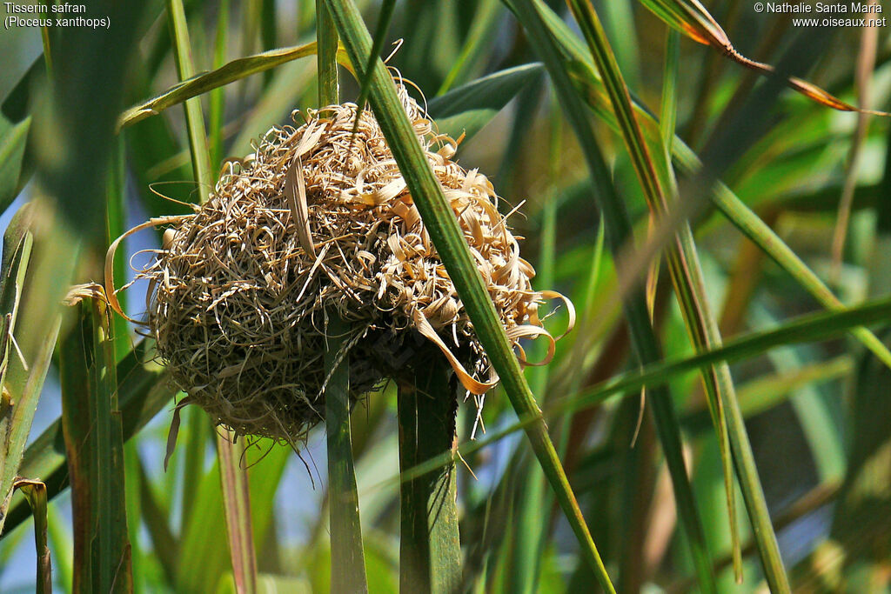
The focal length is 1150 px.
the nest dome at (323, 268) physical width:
150 mm
